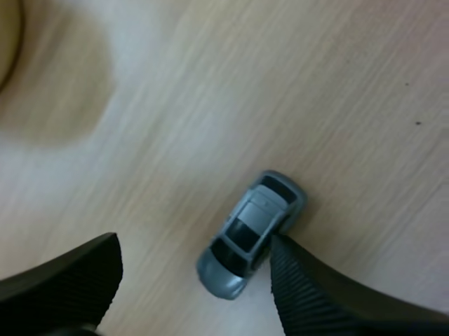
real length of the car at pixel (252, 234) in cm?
6.5 centimetres

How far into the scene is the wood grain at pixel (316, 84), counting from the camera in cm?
12.8 centimetres

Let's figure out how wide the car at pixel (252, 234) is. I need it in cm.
2.3 centimetres

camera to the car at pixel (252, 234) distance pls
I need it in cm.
11.4 centimetres

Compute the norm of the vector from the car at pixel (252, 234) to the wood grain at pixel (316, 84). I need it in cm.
7.6 centimetres

